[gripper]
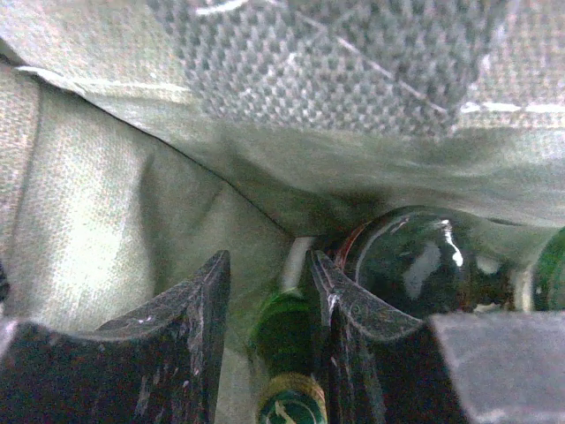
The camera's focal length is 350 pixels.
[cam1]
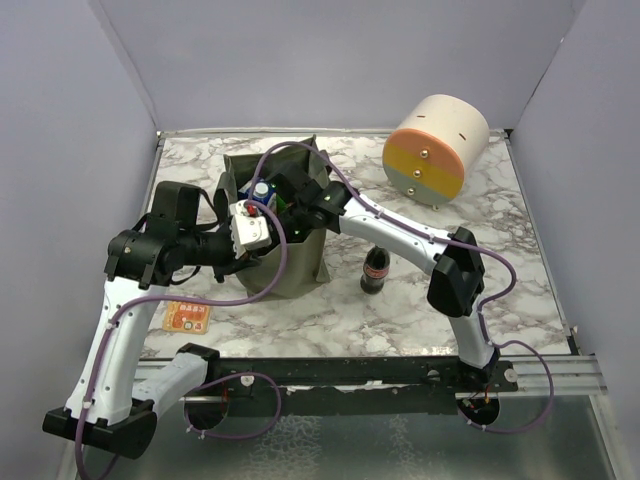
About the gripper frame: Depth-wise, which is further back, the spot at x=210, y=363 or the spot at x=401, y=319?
The spot at x=210, y=363.
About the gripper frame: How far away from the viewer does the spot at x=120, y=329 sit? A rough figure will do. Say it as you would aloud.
Seven centimetres.
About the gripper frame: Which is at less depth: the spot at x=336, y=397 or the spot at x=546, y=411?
The spot at x=546, y=411.
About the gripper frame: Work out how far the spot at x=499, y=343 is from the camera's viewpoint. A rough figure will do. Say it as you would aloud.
Three centimetres.
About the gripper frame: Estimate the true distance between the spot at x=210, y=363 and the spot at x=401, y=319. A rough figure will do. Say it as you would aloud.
Six centimetres.
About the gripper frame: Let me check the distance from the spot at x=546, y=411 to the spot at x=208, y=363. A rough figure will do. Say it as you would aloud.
Nine centimetres.
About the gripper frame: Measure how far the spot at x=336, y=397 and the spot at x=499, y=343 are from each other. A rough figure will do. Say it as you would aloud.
Five centimetres.
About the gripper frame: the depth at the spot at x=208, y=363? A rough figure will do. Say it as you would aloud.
Ten centimetres.
